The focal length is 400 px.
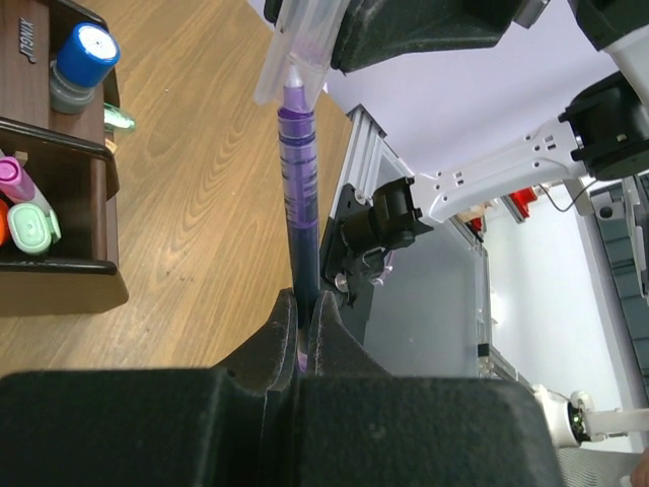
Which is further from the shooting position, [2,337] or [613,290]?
[613,290]

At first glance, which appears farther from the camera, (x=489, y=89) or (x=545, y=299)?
(x=545, y=299)

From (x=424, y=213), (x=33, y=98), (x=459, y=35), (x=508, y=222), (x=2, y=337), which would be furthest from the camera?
(x=508, y=222)

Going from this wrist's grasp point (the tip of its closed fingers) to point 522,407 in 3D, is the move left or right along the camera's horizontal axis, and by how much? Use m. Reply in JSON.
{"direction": "right", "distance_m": 0.022}

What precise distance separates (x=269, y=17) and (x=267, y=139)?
0.506m

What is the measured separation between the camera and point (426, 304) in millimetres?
779

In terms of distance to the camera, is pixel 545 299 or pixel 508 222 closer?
pixel 545 299

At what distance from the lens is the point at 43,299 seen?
26.1 centimetres

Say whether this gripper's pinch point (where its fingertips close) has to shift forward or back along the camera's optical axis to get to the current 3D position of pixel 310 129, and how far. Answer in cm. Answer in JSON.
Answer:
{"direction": "back", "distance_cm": 5.0}

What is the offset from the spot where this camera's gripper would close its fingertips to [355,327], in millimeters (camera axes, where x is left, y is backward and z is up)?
(-49, -460, -102)

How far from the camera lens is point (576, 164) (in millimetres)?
416

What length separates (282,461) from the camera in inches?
2.44

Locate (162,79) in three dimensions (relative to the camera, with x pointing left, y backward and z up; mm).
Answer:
(194, -463, 198)

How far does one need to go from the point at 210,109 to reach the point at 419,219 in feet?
0.999

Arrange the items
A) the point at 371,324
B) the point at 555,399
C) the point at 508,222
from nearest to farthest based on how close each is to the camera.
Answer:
the point at 371,324 < the point at 555,399 < the point at 508,222

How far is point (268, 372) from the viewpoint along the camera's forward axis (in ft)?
0.245

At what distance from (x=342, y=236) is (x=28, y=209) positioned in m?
0.464

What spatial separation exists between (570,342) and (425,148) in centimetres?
164.7

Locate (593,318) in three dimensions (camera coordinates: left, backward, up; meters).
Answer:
(-1.340, -1.976, -0.350)

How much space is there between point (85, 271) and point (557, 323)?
231.1 centimetres

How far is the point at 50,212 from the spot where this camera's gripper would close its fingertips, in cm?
13.8

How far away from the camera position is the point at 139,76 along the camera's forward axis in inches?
17.33

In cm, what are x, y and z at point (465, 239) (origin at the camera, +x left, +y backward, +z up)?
(-36.5, -104.2, 2.2)

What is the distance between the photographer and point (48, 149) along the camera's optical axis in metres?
0.229

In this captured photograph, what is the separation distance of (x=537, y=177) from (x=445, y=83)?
1.210 feet

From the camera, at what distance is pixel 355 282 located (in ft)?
2.021

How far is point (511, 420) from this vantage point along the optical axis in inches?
1.22
